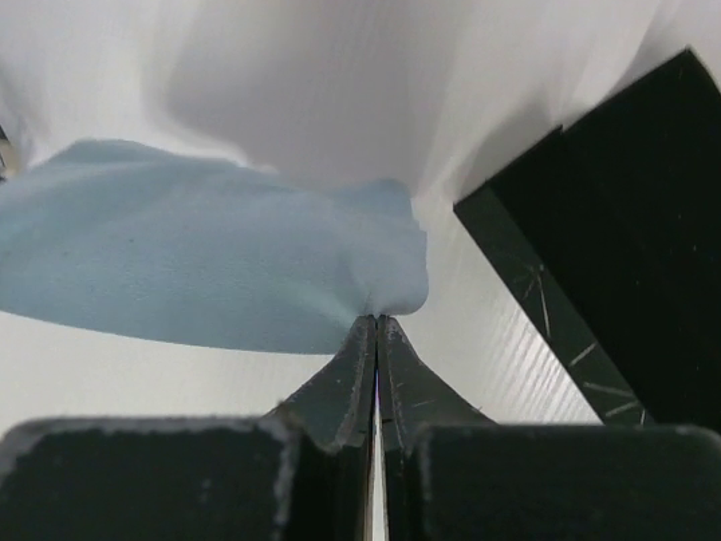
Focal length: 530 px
Prompt: Which is nearer to us in this shot, the cloth at (201, 244) or the black rectangular case at (657, 264)?
Response: cloth

Prompt: Straight-line distance, the black rectangular case at (657, 264) to the cloth at (201, 244)? Answer in centimetres.
Response: 18.4

Prompt: Check if the spot at (359, 145) is closer to camera than the spot at (377, 372).
Response: nope

Prompt: What depth would a depth sensor at the camera report for the spot at (705, 402)? Answer in centimetres.
Response: 23.0

